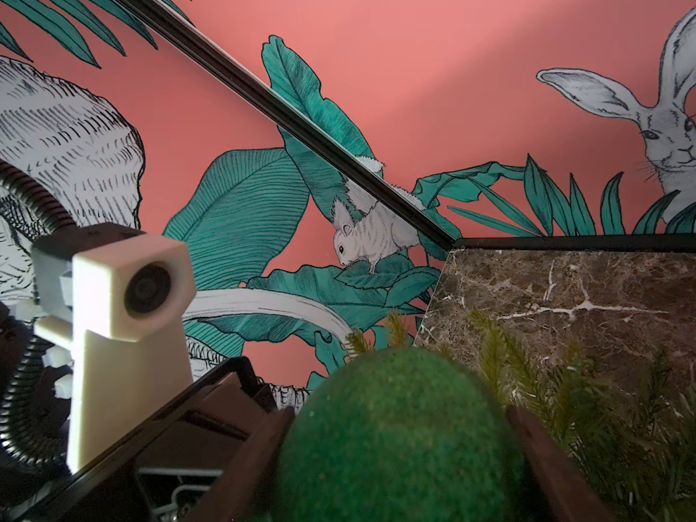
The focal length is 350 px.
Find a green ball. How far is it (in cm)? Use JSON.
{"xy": [400, 448], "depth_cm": 6.5}
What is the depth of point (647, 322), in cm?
43.4
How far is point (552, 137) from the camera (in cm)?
44.4
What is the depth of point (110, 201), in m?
0.554
